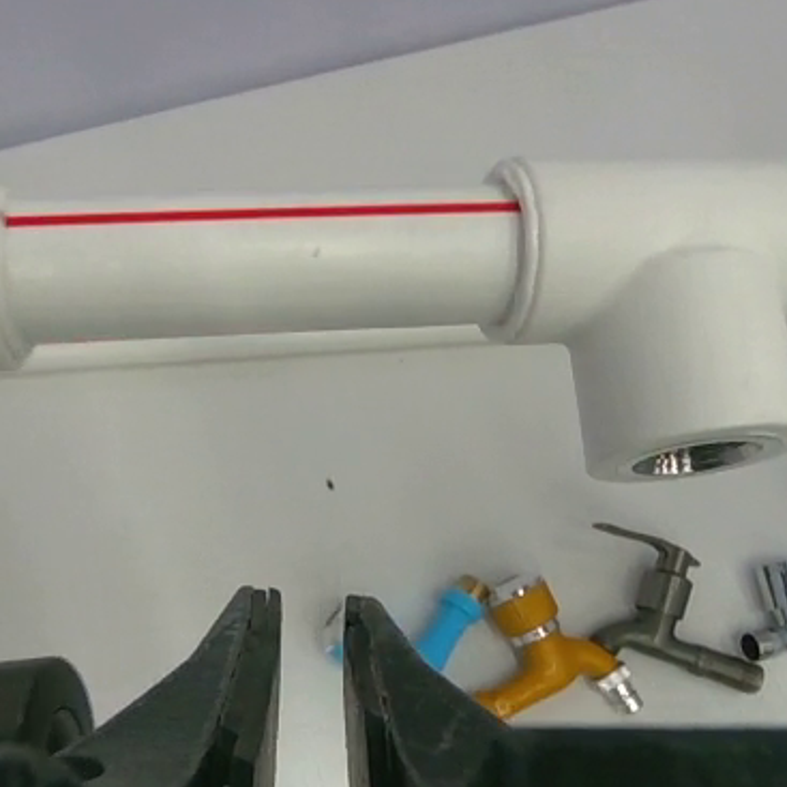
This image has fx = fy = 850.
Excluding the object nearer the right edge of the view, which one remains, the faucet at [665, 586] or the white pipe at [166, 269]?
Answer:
the white pipe
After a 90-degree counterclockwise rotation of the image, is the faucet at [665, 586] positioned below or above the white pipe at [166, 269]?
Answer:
above
